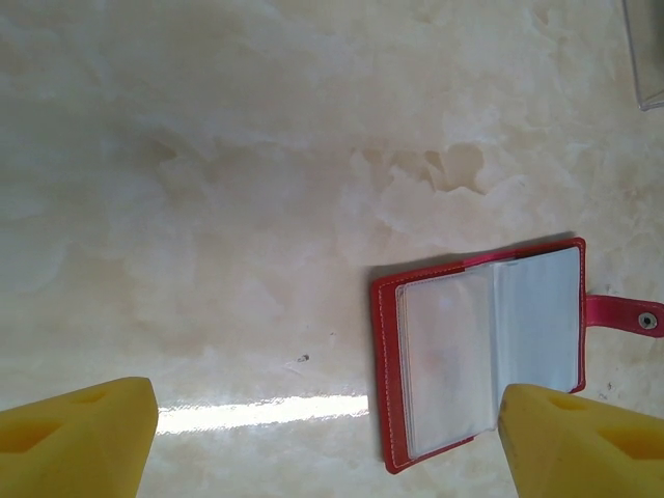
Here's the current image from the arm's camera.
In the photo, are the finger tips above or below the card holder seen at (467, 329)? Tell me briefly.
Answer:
The finger tips appear below the card holder seen at (467, 329) in the photo.
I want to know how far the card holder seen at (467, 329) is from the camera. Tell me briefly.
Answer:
Roughly 0.220 m.
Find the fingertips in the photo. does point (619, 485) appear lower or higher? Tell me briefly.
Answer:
Point (619, 485) is lower in the photo.
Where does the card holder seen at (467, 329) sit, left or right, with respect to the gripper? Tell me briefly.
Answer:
Right, I think.
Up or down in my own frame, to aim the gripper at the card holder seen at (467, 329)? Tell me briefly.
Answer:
The gripper should go down.
